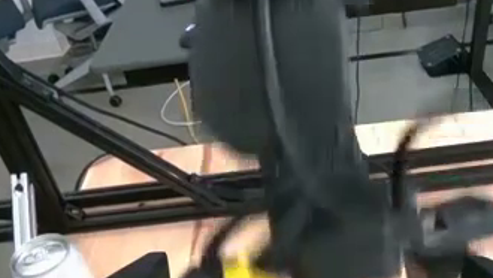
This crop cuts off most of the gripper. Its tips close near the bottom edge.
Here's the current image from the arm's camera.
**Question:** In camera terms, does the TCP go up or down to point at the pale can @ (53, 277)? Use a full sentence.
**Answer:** To be aimed dead at the pale can @ (53, 277), I should move in my camera view down.

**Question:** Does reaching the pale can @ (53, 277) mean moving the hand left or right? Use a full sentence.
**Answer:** Aligning the TCP with the pale can @ (53, 277) requires a shift to the left.

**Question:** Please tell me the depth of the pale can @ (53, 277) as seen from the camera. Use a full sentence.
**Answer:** In this image, the depth of the pale can @ (53, 277) is roughly 43.9 centimetres.

